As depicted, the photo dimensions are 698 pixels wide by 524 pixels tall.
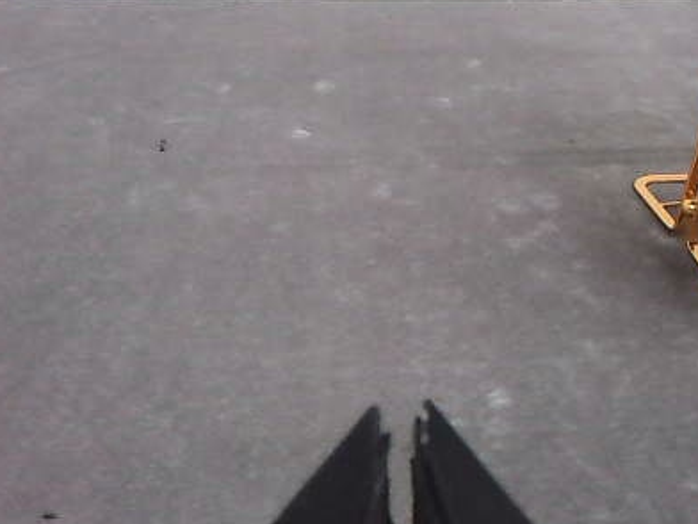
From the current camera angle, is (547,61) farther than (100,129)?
Yes

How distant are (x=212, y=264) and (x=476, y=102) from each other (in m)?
0.232

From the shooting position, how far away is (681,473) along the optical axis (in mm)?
263

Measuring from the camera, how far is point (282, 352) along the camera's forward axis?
0.314 m

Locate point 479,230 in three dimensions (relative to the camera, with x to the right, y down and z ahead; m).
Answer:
(0.063, -0.015, 0.386)

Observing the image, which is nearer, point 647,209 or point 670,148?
point 647,209

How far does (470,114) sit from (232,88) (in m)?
0.156

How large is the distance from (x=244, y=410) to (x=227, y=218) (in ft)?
0.433

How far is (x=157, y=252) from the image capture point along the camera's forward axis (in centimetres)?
37.1

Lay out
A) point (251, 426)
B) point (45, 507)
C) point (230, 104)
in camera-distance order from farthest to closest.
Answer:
point (230, 104), point (251, 426), point (45, 507)

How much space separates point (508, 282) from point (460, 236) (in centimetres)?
4.1

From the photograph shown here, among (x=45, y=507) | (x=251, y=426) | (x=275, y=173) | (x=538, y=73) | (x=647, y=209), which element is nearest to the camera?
(x=45, y=507)

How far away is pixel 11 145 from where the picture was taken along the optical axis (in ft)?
1.498

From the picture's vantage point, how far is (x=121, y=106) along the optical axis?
503 mm

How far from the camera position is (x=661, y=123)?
48.7 cm

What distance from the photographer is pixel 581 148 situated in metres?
0.460

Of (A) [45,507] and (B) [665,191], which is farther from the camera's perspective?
(B) [665,191]

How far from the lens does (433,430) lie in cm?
11.4

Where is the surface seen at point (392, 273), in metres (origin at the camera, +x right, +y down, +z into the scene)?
(0.019, 0.005, 0.356)

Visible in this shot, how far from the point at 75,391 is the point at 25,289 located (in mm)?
71

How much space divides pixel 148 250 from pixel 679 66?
0.406 meters

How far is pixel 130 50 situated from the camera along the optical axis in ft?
1.912

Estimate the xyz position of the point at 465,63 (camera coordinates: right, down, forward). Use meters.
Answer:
(0.083, -0.142, 0.571)
